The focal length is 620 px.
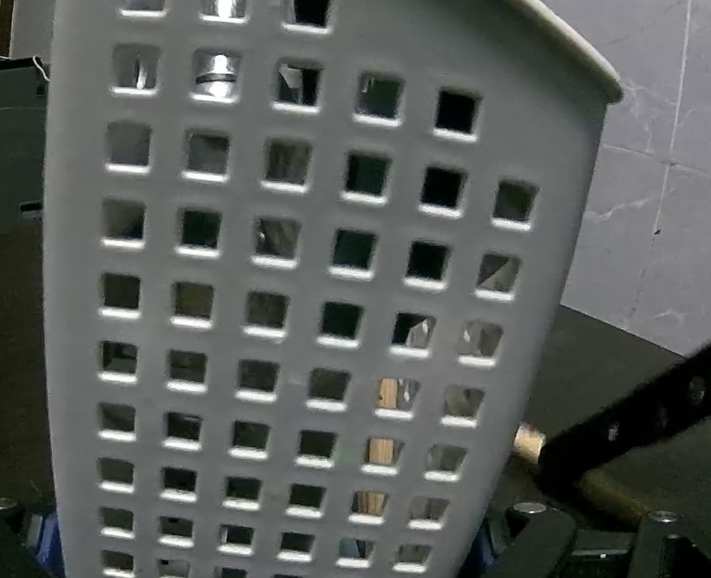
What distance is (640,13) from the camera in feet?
1.412

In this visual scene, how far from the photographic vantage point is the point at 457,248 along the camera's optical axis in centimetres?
7.5

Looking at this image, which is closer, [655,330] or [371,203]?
[371,203]

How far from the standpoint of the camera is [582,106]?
71 mm

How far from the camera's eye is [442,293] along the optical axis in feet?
0.252

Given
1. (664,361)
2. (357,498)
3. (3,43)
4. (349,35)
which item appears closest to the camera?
(349,35)

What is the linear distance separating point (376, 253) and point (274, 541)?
0.046 meters

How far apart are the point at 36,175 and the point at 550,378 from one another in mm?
986

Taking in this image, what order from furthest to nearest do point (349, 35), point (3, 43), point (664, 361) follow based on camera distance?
point (3, 43)
point (664, 361)
point (349, 35)

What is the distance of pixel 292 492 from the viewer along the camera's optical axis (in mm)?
88

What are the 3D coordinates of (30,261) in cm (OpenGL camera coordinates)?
(-21.9, 2.1, -37.4)

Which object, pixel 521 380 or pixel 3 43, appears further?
pixel 3 43

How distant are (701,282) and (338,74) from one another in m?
0.460

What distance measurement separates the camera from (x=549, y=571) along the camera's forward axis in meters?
0.075

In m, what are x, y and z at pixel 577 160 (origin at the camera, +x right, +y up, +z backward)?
(0.029, 0.016, -0.074)

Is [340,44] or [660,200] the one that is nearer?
[340,44]

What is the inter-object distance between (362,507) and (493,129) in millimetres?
57

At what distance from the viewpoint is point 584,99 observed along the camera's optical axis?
71 millimetres

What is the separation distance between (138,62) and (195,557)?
0.072 m

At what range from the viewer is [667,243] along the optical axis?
44.9cm

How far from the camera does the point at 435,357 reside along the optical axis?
7.9 centimetres

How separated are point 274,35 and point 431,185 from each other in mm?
26

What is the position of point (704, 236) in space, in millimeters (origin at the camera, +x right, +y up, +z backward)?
(277, 45, -427)
